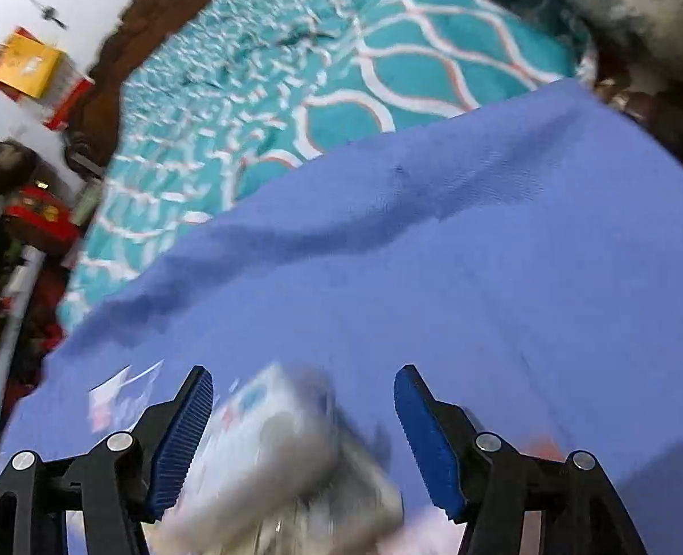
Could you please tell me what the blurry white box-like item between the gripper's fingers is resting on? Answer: It is resting on the plain blue cloth.
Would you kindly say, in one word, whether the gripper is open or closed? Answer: Open
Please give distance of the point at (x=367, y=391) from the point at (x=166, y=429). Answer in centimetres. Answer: 11.1 centimetres
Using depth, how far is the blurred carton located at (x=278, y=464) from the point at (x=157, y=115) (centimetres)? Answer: 119.0 centimetres
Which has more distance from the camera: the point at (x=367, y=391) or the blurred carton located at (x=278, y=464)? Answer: The point at (x=367, y=391)
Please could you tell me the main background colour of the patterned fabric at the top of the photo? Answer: The patterned fabric has a teal background.
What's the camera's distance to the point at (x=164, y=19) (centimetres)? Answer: 128.4 centimetres
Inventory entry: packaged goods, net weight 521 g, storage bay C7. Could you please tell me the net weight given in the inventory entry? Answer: 521 g
